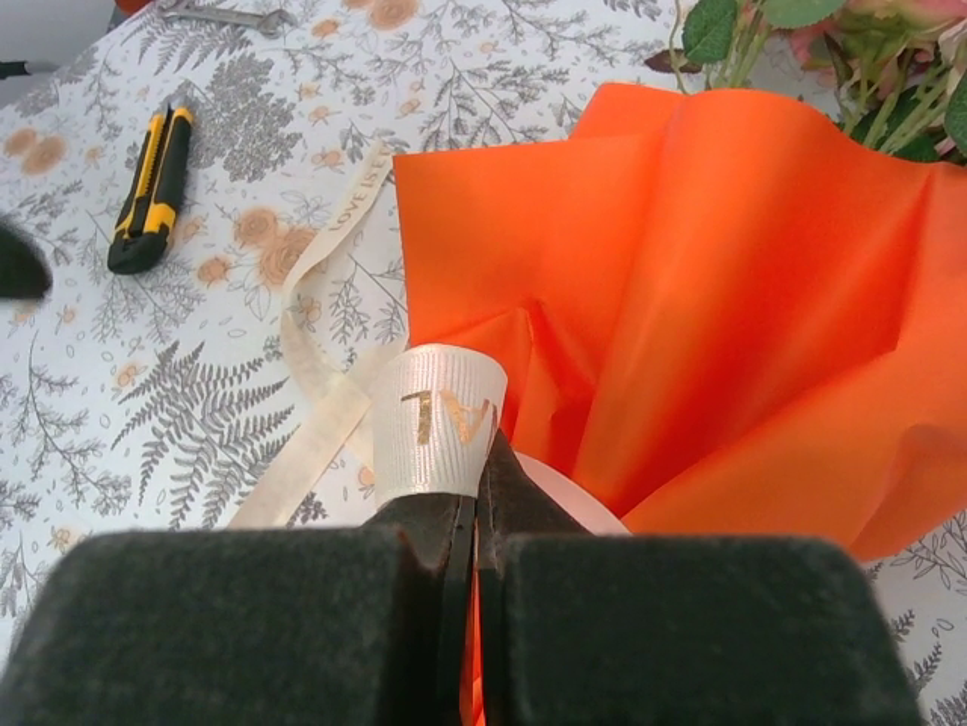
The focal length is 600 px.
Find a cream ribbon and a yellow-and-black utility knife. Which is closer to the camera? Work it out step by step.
Cream ribbon: pixel (337, 424), depth ≈ 30.8 cm
Yellow-and-black utility knife: pixel (153, 204), depth ≈ 39.1 cm
Depths: 30.8 < 39.1
Closer: cream ribbon
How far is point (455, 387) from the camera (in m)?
0.10
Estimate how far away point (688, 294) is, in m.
0.19
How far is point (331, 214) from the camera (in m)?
0.37
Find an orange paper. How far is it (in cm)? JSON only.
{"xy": [713, 291], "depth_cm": 18.6}
